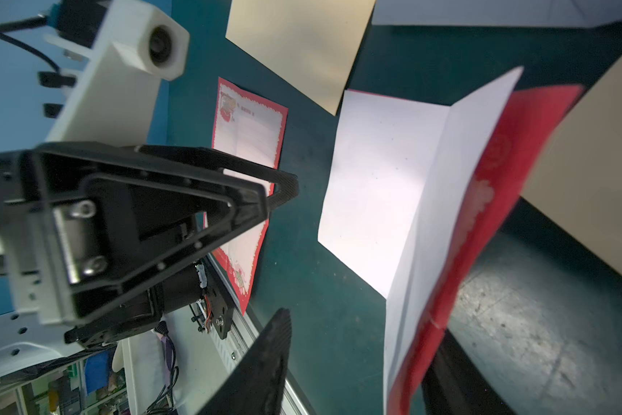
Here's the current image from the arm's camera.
Side of the paper at (297, 23) with respect to the end effector: left or right? Left
what is distance of the paper at (297, 23) to the camera Approx. 0.221 m
